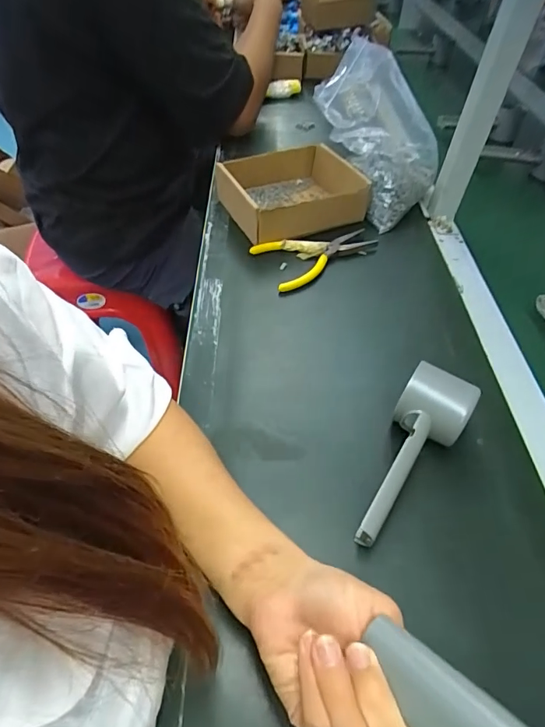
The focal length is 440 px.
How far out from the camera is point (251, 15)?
75.9 cm

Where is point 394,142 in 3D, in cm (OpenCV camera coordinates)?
(16.8, -30.5, 61.1)

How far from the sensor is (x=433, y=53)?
42.50 inches

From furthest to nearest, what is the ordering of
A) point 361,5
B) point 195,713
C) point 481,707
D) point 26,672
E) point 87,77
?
point 361,5 → point 87,77 → point 195,713 → point 481,707 → point 26,672

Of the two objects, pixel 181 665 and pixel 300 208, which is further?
pixel 300 208

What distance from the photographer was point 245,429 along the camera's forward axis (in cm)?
38.4

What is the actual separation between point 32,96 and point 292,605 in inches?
31.50

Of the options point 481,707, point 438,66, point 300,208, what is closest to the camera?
point 481,707

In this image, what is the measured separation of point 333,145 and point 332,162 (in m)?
0.02

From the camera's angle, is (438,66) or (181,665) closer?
(181,665)

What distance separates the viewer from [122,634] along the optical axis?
158 millimetres

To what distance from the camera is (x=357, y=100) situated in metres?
0.59

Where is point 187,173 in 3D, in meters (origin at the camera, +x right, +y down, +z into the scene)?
(-0.157, -0.349, 0.815)

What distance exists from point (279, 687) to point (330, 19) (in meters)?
1.28

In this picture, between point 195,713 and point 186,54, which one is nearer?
point 195,713

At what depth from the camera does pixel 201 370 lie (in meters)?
0.42

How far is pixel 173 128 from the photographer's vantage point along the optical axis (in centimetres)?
72.5

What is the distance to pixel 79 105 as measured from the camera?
67.2 cm

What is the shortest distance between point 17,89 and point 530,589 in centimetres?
90.0

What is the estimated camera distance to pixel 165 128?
72.9 centimetres

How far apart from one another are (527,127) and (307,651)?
0.91 metres

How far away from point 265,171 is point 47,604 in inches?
24.20

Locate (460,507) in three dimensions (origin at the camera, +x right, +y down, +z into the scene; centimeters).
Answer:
(15.0, 11.5, 35.3)
